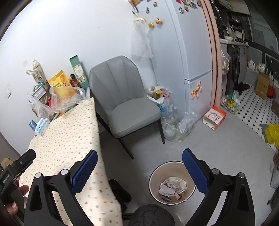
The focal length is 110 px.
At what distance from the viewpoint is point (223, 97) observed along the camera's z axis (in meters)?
1.157

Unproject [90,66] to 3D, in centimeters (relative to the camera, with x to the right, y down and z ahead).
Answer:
(-49.5, -53.7, 89.7)

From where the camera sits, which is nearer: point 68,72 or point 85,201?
point 85,201

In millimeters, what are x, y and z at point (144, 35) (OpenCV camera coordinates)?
(50, -873, 861)

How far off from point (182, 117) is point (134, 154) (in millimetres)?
654

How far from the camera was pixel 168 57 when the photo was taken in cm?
82.1

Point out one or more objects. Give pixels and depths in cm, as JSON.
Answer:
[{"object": "white fridge", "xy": [191, 60], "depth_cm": 68.9}, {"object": "orange-white box", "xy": [214, 118], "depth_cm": 98.0}, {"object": "table", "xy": [69, 139], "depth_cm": 38.4}, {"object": "round beige trash bin", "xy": [172, 183], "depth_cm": 61.3}, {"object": "grey chair", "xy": [125, 104], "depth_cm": 103.3}]

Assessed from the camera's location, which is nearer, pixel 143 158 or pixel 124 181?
pixel 124 181

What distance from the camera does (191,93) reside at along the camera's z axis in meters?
0.862

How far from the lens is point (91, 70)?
2.918 feet

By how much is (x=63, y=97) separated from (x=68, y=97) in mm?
52

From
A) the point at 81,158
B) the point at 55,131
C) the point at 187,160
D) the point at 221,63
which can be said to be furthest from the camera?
the point at 221,63

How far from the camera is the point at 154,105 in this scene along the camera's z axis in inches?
35.45

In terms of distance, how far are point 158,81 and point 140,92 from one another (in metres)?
0.361

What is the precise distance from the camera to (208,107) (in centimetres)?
113.2

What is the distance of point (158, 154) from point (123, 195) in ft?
1.724

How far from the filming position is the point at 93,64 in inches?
35.45

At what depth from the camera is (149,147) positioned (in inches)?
43.90
